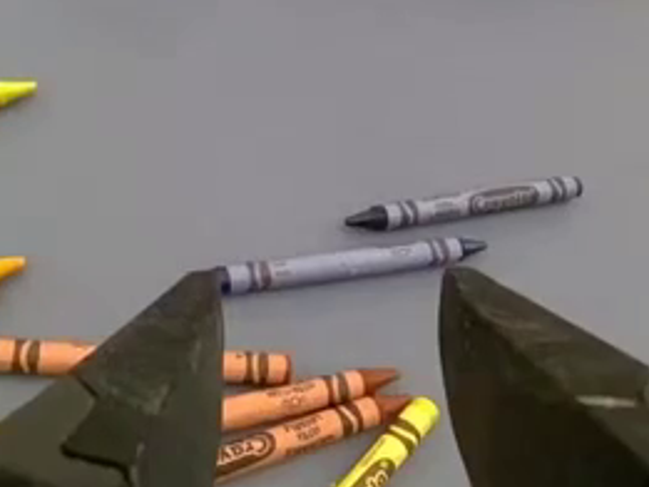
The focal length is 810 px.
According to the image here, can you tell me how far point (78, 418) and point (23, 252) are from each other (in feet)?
0.549

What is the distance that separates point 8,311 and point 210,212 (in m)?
0.067

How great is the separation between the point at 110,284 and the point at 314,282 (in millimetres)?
61

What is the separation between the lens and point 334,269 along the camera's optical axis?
0.245 meters

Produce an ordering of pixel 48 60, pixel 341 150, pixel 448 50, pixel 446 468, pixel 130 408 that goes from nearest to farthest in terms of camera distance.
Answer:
pixel 130 408, pixel 446 468, pixel 48 60, pixel 341 150, pixel 448 50

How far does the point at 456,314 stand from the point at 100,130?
176 mm

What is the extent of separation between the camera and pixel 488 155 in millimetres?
294

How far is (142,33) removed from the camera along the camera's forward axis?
272 mm

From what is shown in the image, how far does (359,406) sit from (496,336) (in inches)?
5.62

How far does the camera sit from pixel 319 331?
0.239 metres

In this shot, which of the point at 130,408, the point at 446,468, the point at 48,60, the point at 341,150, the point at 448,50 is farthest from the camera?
the point at 448,50

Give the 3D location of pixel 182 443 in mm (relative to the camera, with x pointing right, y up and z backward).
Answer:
(-14, -19, -78)

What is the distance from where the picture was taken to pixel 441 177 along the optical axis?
0.283m

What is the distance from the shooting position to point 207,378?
0.294ft

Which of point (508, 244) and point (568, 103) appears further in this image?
point (568, 103)

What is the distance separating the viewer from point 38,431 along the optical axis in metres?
0.064

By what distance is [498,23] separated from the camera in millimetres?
333

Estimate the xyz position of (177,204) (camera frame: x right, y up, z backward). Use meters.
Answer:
(-0.045, 0.012, -0.243)

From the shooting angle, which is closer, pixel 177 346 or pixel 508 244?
pixel 177 346

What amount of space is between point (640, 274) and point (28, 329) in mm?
203

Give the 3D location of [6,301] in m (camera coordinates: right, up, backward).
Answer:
(-0.086, -0.016, -0.212)

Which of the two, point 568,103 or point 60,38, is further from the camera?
point 568,103

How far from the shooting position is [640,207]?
30.6 centimetres
